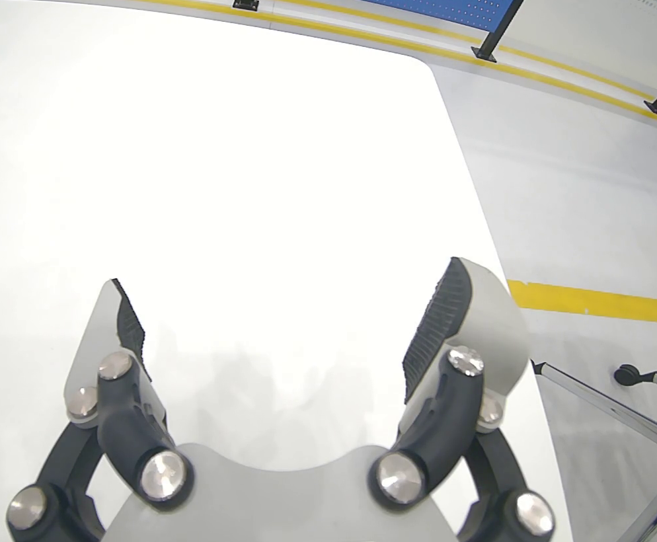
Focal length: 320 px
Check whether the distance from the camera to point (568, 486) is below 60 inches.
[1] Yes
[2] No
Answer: 1
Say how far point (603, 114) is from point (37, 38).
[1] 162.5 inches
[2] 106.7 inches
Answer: 2
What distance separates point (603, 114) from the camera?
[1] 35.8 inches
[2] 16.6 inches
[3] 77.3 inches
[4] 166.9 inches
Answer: 3
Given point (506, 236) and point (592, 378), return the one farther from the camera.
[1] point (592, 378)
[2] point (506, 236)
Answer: 2
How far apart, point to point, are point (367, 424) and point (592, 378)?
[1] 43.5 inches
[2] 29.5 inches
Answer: 1
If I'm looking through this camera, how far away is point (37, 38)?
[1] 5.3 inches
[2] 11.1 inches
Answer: 2
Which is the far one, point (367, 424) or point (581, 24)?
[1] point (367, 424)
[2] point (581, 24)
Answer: 2
